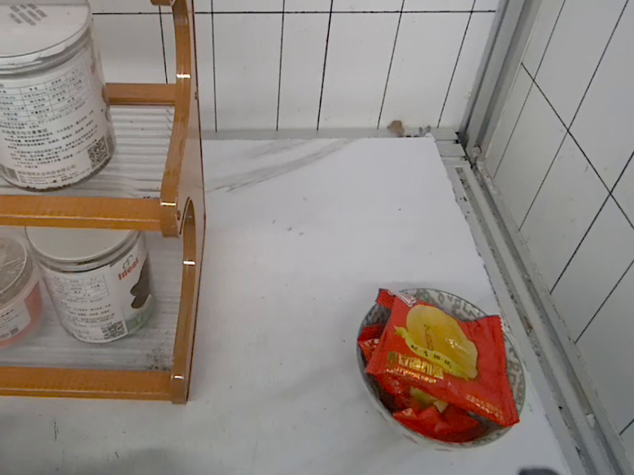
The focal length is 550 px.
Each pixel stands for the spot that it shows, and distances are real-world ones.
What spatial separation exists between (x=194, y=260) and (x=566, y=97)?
38.4 cm

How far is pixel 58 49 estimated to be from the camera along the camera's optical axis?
28.6 centimetres

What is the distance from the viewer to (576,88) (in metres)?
0.537

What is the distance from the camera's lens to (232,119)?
2.197 ft

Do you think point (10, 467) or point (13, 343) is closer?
point (10, 467)

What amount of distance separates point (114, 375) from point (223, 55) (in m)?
0.354

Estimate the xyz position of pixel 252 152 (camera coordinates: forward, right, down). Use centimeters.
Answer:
(63.1, -7.8, -9.4)

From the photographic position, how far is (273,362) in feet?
1.527

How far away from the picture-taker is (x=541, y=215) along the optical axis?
607 millimetres

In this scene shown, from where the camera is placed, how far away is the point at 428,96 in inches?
26.86

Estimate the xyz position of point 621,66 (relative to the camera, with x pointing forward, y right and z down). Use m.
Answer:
(0.478, 0.248, -0.134)

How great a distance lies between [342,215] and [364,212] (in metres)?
0.024

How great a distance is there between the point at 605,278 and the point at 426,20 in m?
0.302

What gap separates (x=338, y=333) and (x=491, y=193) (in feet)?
0.989

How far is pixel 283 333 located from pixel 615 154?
316mm

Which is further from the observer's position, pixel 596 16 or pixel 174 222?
pixel 596 16

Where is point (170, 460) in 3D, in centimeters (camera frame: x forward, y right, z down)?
(40.4, -11.0, 15.1)

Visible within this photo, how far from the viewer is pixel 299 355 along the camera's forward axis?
1.552 ft

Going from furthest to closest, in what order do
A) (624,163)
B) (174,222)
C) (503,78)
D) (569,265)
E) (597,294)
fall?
(503,78)
(569,265)
(597,294)
(624,163)
(174,222)

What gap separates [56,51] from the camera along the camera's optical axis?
285 millimetres

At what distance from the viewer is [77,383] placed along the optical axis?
0.410 m

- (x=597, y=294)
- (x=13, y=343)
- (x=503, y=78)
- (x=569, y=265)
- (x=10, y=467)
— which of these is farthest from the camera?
(x=503, y=78)

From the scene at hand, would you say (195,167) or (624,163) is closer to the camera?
(195,167)
